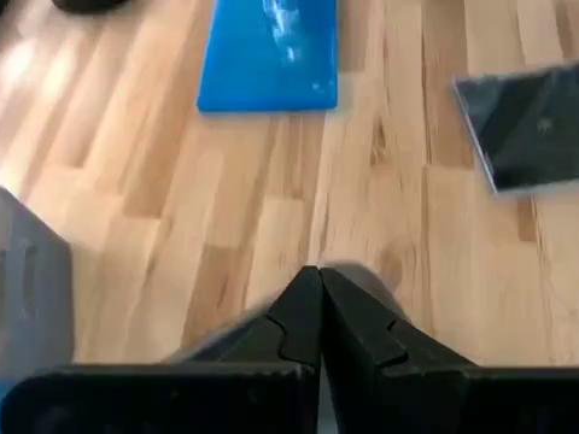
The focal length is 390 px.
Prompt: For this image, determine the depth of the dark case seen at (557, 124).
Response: Depth: 0.346 metres.

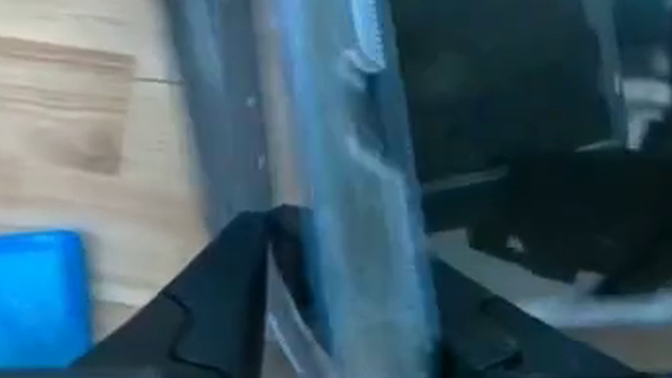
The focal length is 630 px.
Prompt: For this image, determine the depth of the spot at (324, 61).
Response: Depth: 0.067 metres.

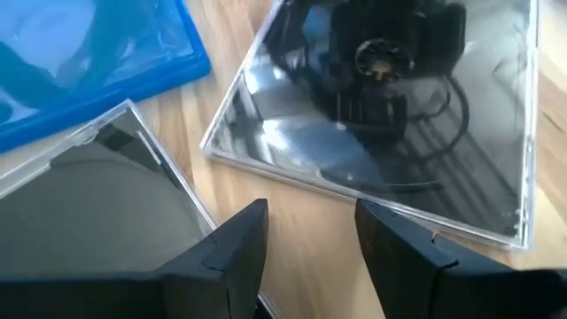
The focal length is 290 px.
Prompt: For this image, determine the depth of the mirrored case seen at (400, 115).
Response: Depth: 0.129 metres.

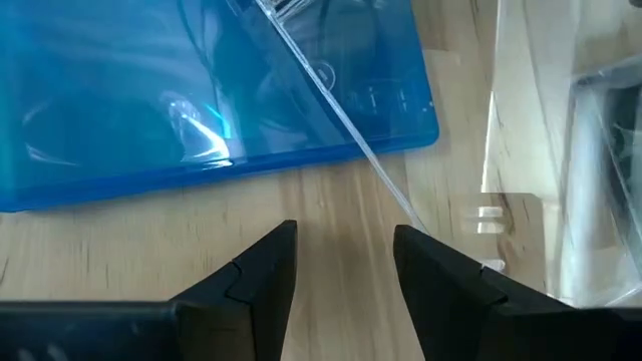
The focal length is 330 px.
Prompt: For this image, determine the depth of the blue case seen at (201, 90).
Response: Depth: 0.101 metres.

